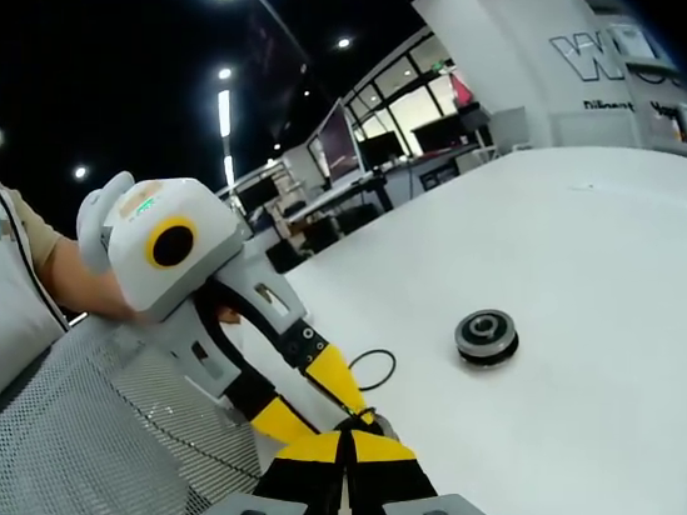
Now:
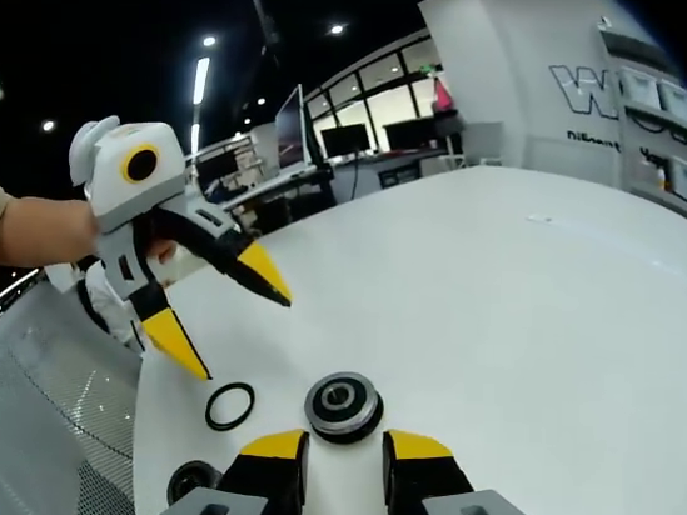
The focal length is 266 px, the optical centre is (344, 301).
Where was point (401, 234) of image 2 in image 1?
[470, 218]
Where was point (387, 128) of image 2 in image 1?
[415, 132]
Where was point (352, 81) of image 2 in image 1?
[370, 92]
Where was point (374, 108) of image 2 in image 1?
[398, 114]
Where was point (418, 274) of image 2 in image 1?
[499, 243]
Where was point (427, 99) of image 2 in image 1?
[447, 96]
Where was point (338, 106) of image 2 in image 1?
[363, 118]
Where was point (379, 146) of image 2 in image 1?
[412, 151]
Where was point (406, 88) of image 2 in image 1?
[423, 89]
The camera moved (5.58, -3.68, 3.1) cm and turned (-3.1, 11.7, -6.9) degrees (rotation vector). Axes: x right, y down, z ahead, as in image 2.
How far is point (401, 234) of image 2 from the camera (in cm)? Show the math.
In image 1: (470, 218)
Lens distortion: too large to triangulate
Depth ≈ 37.7 cm
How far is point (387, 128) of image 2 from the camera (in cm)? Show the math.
In image 1: (415, 132)
Lens distortion: too large to triangulate
Depth ≈ 285.6 cm
